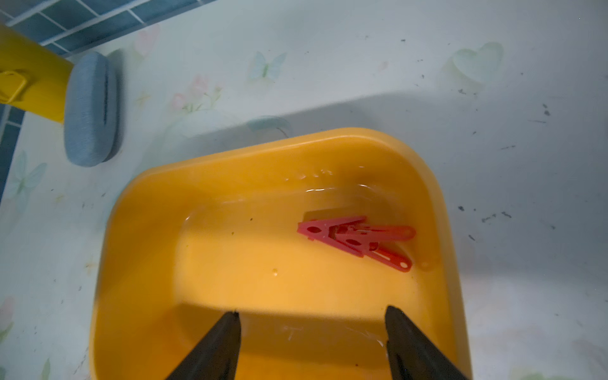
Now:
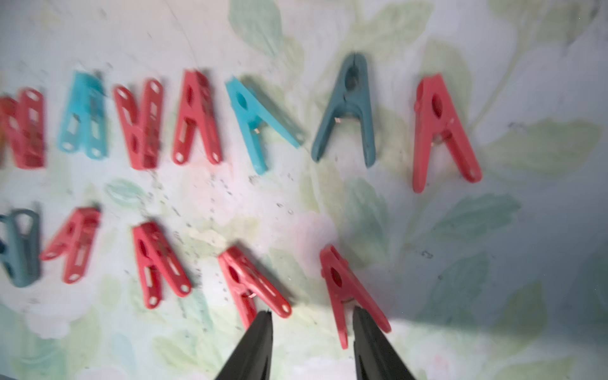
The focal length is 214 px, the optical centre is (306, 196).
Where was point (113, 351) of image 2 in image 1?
out of view
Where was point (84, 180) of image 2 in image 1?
out of view
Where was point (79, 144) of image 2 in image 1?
out of view
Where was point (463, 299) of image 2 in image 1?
out of view
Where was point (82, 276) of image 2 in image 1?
out of view
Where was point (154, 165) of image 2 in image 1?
out of view
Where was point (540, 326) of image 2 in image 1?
out of view
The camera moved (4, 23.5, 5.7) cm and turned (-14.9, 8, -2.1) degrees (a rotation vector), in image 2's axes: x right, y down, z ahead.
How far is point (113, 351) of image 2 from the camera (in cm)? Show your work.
In image 1: out of view, so can't triangulate
Depth by eye ≈ 16.9 cm
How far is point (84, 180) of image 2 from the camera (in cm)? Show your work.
In image 1: out of view, so can't triangulate
Depth by eye ≈ 16.7 cm
